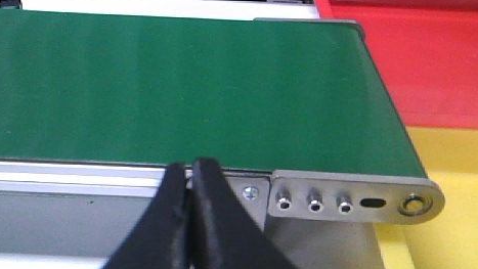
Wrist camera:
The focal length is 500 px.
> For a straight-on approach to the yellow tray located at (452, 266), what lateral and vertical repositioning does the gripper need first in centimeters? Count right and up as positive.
[14.0, -13.0]
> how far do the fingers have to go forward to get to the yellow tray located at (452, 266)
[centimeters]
12.3
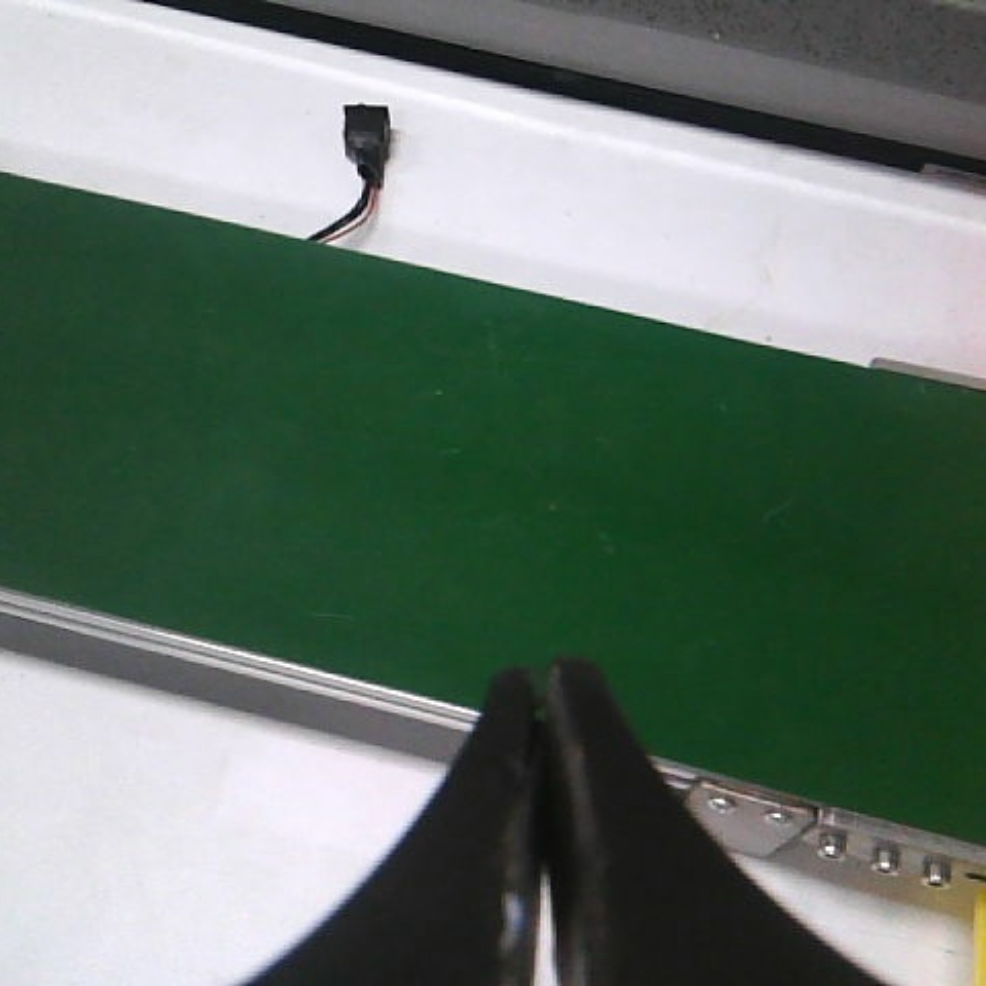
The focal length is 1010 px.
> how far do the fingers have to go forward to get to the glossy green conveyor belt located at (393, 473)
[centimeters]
20.0
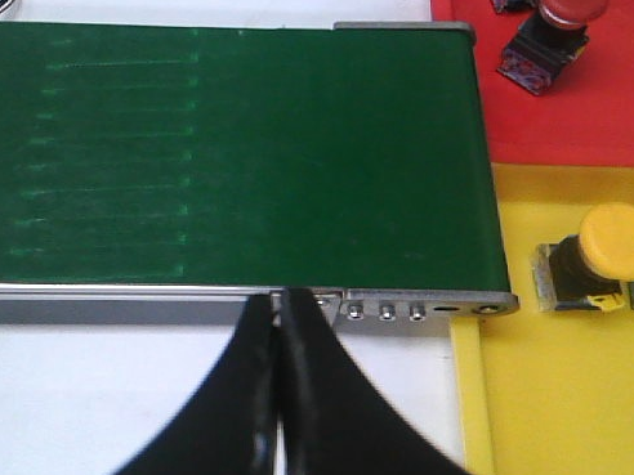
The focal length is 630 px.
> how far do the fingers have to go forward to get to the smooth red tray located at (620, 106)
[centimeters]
30.1
